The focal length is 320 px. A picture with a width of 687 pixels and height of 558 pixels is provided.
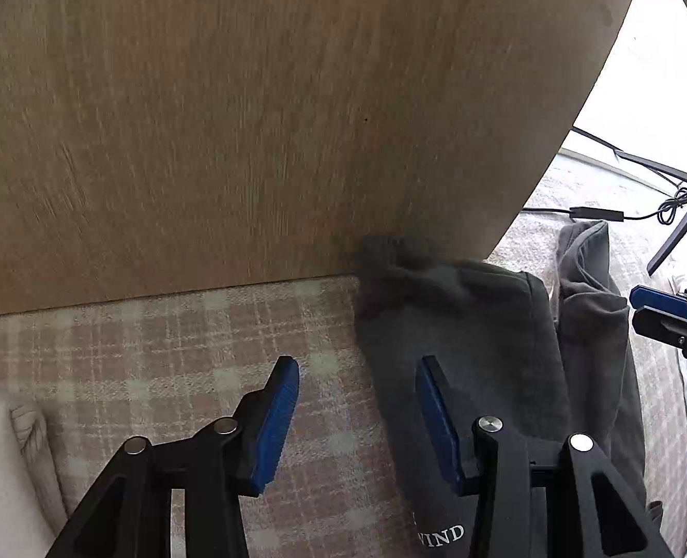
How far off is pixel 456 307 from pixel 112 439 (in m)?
0.17

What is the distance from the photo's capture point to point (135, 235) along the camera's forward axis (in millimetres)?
104

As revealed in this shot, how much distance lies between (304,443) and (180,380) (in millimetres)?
59

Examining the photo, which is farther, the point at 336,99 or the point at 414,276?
the point at 414,276

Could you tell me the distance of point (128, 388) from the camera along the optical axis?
11.1cm

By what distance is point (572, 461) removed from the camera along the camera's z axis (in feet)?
0.17

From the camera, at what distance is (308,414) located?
12.6cm

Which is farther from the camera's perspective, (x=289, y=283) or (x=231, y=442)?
(x=289, y=283)

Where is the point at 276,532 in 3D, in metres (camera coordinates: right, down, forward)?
(-0.030, 0.107, 0.101)

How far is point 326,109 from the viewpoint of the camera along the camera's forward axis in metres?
0.09

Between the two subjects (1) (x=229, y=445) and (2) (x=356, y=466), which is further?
(2) (x=356, y=466)

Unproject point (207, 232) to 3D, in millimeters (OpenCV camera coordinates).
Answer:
(-53, -18, 114)

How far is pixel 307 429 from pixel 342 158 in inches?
4.26

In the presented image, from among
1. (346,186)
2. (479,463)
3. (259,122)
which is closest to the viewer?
(479,463)

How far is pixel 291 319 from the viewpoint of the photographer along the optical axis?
0.465ft

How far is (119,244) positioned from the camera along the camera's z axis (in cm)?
10.4

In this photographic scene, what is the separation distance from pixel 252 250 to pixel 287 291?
0.03 metres

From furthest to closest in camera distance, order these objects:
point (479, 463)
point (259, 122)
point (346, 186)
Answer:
1. point (346, 186)
2. point (259, 122)
3. point (479, 463)

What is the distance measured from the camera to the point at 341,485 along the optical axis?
11.6 cm

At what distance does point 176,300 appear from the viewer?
0.13 metres

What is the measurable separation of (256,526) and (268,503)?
13 mm

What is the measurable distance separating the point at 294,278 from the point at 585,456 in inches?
5.30

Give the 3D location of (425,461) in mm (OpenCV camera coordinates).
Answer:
(34, 77, 114)
